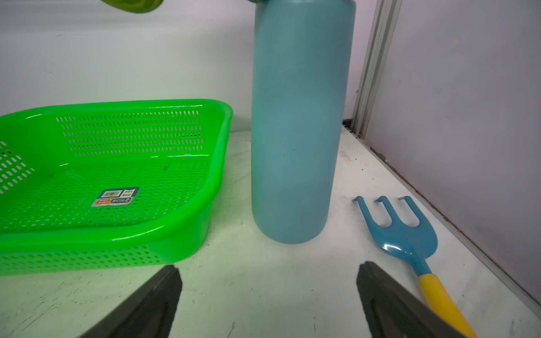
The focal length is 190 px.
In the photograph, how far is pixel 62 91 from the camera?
36.5 centimetres

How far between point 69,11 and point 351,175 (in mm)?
539

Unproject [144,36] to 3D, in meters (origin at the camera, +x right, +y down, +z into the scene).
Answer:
(-0.225, -0.222, 0.346)

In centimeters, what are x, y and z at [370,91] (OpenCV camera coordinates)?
(24.0, -16.3, 44.2)

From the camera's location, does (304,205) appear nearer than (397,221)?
Yes

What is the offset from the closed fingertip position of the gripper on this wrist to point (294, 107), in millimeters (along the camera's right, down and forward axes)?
(21, -94, 54)

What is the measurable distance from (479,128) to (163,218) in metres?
0.40

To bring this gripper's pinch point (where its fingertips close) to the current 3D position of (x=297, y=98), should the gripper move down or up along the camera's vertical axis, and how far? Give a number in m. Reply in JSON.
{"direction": "up", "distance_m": 0.100}

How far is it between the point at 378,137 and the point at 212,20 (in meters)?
0.42

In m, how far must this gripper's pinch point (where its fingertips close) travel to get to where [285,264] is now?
0.13

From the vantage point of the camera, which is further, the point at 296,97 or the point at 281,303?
the point at 281,303

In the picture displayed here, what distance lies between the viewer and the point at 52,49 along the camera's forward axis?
0.33 metres

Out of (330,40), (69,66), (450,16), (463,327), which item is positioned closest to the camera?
(330,40)

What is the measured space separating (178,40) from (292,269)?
413 mm

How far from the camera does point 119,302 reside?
186mm

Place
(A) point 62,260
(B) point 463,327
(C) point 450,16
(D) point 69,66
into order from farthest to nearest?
(D) point 69,66 → (C) point 450,16 → (A) point 62,260 → (B) point 463,327

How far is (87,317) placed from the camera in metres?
0.18

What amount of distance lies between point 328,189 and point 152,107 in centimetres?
32.1

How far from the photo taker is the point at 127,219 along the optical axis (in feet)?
0.86

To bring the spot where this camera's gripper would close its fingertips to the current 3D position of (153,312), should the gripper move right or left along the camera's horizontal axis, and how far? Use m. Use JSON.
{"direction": "left", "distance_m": 0.050}

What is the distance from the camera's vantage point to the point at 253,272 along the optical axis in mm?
207

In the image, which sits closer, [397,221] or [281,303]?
[281,303]

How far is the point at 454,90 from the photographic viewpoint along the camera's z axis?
0.925 ft

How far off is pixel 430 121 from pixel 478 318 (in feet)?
0.88

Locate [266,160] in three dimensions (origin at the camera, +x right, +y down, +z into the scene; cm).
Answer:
(-0.1, -0.6, 18.4)

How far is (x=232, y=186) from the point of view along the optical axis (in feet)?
1.03

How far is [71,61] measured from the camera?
0.34m
